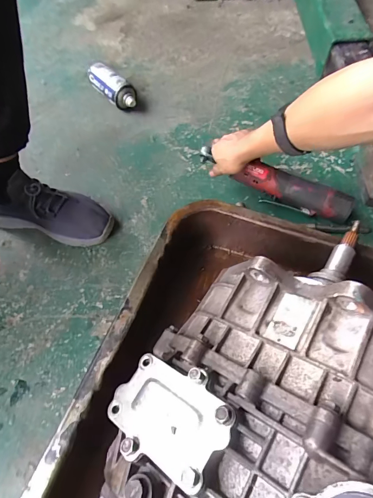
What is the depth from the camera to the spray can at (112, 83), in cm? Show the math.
Edges: (90, 66), (136, 106)
Real span parallel to the image plane ≈ 15.3 cm
Apparent span = √((136 - 90)² + (106 - 66)²) = 61 px
Focal length ≈ 320 px
Depth = focal length × real span / apparent span = 320 × 15.3 / 61 = 80.3 cm
